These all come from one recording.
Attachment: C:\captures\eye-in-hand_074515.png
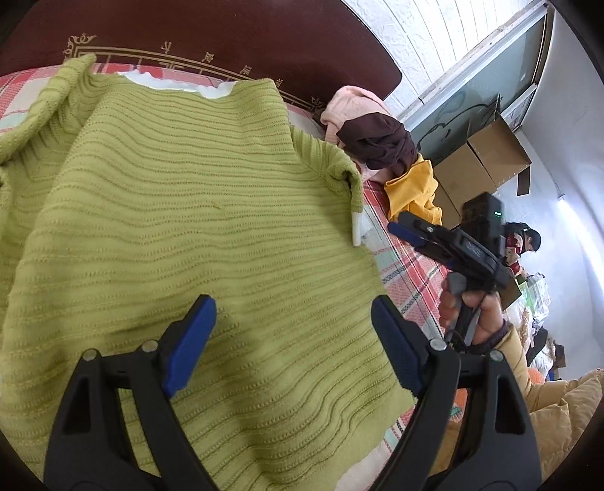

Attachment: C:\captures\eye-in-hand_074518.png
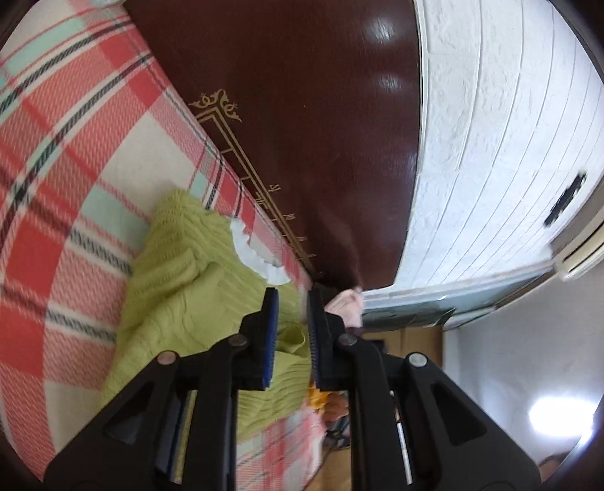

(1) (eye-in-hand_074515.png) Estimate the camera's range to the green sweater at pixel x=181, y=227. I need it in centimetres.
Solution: Close to 14.3 cm.
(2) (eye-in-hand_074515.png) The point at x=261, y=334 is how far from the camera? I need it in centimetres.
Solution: Depth: 14.1 cm.
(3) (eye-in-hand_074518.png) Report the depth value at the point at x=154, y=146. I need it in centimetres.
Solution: The depth is 15.0 cm.
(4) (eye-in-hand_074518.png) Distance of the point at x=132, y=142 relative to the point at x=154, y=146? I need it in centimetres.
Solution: Around 2.4 cm.
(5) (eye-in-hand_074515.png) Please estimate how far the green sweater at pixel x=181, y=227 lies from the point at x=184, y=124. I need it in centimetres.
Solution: 11.8 cm
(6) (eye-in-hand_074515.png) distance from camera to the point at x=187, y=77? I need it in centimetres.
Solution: About 23.7 cm.
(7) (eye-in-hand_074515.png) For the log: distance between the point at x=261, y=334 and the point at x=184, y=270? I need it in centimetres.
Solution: Straight line: 6.3 cm.
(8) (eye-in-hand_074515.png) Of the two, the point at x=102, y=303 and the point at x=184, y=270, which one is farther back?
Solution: Looks like the point at x=184, y=270.
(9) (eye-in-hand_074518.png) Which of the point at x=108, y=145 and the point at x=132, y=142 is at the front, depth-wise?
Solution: The point at x=108, y=145 is the nearer one.
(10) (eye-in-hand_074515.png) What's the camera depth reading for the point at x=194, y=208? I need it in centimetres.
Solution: It's 15.8 cm away.
